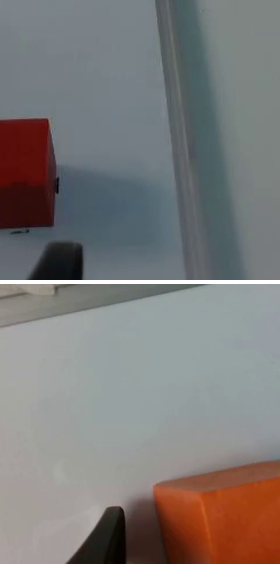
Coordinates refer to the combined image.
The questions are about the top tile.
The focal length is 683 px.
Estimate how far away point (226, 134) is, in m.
0.47
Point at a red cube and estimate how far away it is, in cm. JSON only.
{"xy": [10, 171], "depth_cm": 38.9}
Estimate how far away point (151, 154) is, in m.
0.46
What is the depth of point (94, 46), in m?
0.53
